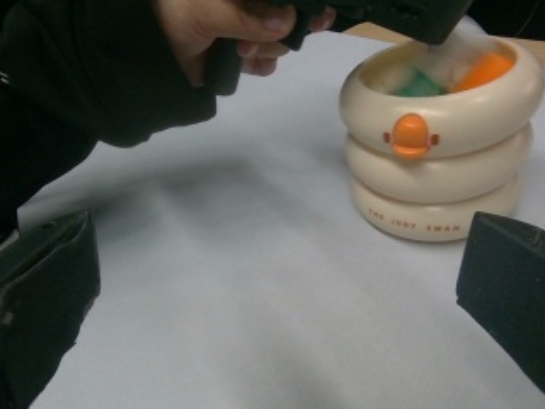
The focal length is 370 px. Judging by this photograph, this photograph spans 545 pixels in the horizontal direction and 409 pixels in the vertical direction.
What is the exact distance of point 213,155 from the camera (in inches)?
15.13

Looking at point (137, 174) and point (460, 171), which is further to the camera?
point (137, 174)

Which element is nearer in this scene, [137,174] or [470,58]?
[470,58]

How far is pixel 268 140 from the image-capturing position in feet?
1.256

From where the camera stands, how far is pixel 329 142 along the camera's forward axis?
0.356 meters

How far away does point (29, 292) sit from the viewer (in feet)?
0.196

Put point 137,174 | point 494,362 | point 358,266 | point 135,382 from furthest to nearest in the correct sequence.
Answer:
1. point 137,174
2. point 358,266
3. point 135,382
4. point 494,362

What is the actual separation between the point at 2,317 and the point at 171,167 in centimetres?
34.4

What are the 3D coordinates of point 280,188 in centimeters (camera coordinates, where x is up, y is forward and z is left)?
(1.4, 32.1, -0.6)

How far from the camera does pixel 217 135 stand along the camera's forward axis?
16.40 inches

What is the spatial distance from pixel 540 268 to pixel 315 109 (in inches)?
14.09

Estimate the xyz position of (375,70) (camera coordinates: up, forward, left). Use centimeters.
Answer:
(8.6, 24.4, -6.6)

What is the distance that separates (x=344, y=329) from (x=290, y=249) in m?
0.071

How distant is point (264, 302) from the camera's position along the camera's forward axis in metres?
0.238

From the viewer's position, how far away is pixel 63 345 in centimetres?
7.0

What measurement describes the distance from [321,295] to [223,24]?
0.543 feet

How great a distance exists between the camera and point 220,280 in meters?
0.259

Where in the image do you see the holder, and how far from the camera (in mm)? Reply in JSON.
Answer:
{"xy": [443, 144], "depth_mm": 189}
